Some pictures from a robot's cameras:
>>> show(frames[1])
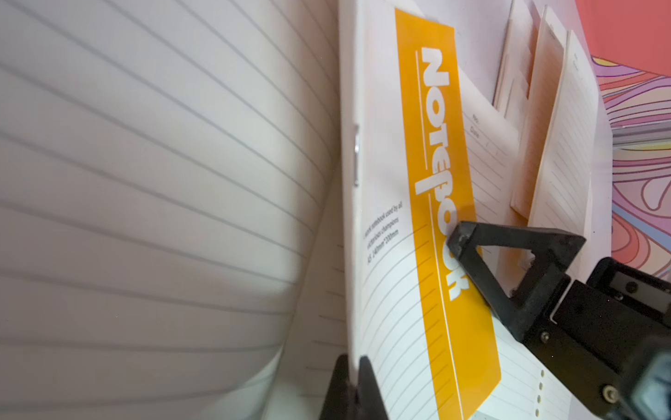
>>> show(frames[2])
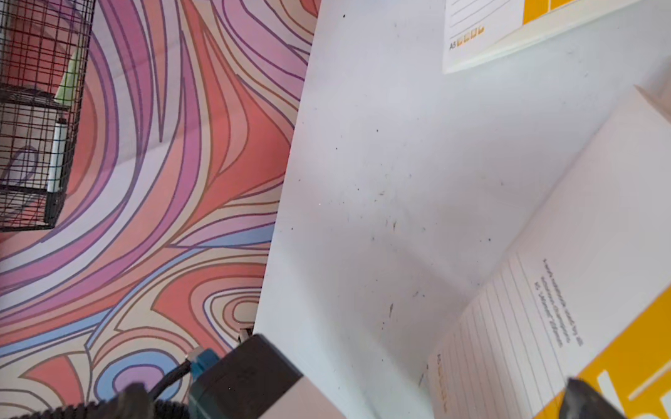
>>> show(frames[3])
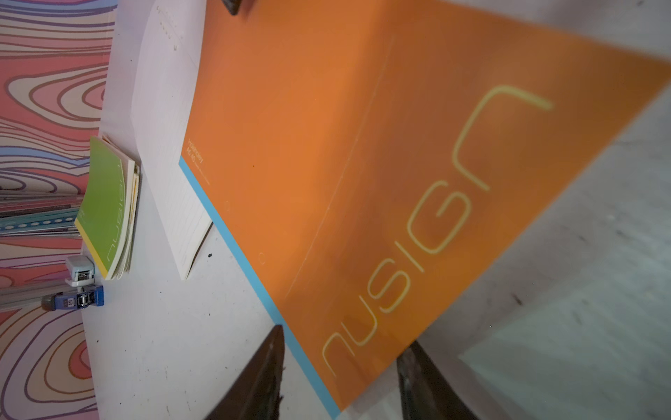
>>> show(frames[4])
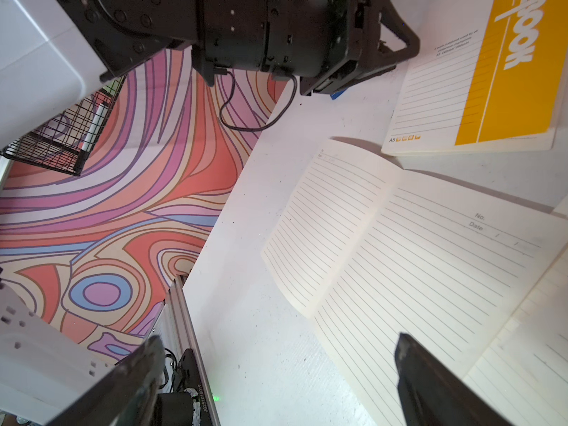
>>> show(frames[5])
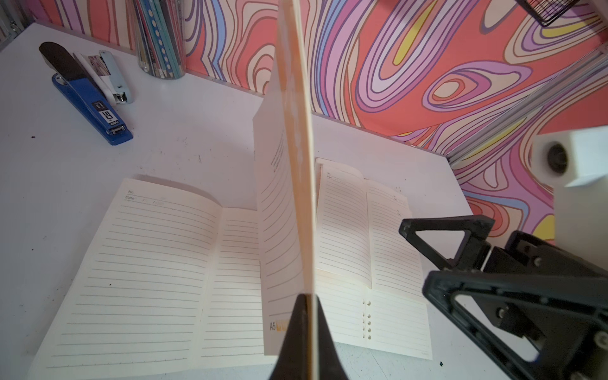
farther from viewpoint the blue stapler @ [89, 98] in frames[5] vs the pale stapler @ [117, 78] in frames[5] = pale stapler
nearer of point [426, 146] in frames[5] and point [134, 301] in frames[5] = point [134, 301] in frames[5]
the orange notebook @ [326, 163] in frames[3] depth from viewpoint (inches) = 4.2
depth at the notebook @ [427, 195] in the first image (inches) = 6.0
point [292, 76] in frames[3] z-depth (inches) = 4.6
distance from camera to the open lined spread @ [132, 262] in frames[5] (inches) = 10.8
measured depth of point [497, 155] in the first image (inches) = 8.1
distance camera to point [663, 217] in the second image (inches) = 5.4
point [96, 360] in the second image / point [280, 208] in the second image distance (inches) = 13.5
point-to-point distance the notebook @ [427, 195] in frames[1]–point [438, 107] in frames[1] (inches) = 1.7
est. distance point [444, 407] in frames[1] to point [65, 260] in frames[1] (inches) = 6.8
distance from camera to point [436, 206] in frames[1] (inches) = 6.2
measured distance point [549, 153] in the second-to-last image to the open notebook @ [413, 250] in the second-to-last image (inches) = 4.8
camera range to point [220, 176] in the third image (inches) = 6.8
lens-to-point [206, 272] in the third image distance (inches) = 7.8
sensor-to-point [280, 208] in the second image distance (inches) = 25.0
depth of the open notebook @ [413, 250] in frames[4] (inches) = 9.4
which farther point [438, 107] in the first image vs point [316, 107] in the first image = point [438, 107] in the first image
